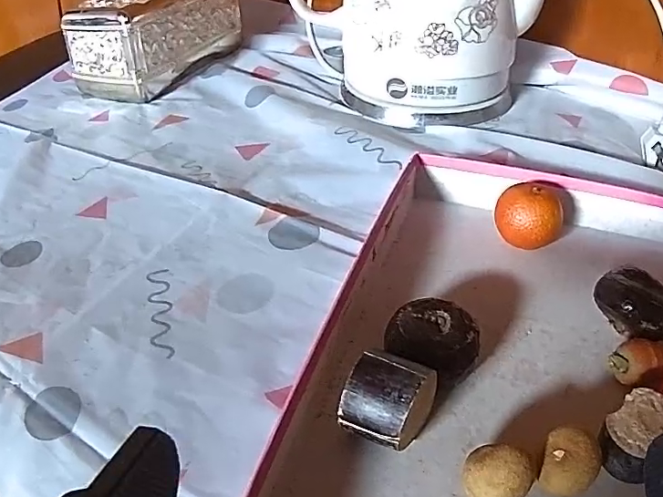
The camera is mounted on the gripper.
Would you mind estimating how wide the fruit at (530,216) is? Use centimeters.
about 4.0cm
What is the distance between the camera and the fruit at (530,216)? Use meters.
about 0.303m
